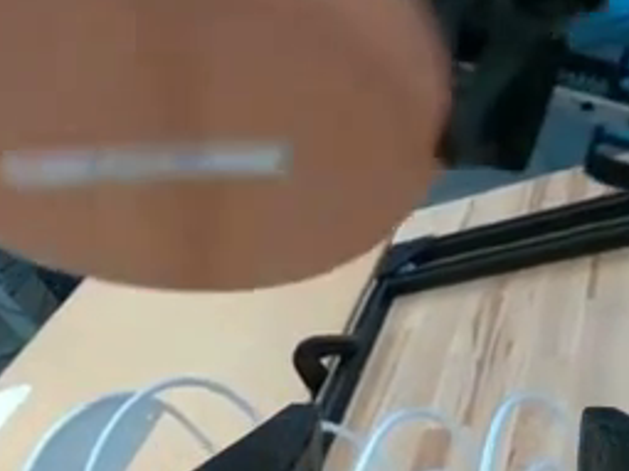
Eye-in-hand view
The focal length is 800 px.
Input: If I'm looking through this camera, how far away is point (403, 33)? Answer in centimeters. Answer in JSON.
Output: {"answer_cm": 21.7}
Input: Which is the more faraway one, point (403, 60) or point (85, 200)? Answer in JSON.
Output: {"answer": "point (85, 200)"}
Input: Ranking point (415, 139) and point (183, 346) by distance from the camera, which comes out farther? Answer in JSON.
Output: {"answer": "point (183, 346)"}
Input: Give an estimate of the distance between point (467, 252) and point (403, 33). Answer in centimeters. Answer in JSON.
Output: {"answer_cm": 68.1}
